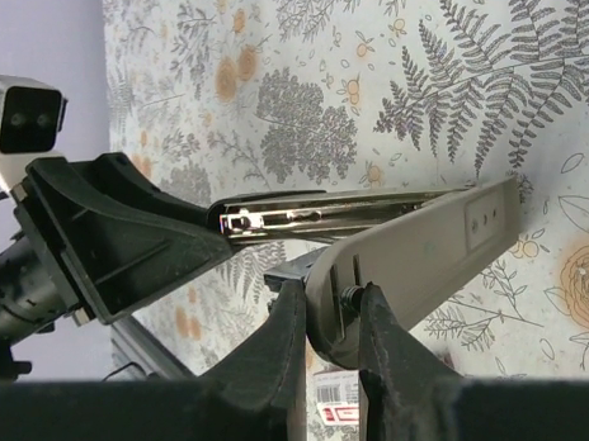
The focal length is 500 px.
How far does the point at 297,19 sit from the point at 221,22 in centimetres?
12.0

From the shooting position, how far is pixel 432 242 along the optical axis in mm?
175

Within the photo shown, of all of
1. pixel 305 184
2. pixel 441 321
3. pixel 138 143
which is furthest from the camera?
pixel 138 143

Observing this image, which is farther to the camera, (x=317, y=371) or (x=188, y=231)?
(x=317, y=371)

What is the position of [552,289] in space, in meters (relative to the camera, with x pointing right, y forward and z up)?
(0.123, 0.226, -0.033)

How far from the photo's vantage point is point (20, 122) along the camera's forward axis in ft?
1.029

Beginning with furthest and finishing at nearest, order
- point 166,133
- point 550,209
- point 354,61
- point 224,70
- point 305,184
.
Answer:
1. point 166,133
2. point 224,70
3. point 305,184
4. point 354,61
5. point 550,209

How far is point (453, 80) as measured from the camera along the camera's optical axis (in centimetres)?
26.2

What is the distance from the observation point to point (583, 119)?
0.681 feet

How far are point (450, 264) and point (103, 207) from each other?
192 mm

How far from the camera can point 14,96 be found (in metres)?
0.305

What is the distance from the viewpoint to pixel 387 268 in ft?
0.508

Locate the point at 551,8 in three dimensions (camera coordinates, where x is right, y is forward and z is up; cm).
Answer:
(11.6, 21.5, 9.6)

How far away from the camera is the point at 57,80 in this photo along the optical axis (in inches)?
30.59

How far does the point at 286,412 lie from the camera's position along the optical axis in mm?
60

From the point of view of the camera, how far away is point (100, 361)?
0.900 m

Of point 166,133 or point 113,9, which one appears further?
point 113,9

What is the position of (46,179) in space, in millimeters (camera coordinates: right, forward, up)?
(-135, 284, 22)

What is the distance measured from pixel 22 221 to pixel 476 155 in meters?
0.255

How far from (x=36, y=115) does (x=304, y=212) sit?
18.5 centimetres

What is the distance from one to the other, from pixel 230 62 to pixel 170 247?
0.237m

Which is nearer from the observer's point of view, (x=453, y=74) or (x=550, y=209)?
(x=550, y=209)

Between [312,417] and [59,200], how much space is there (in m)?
0.252
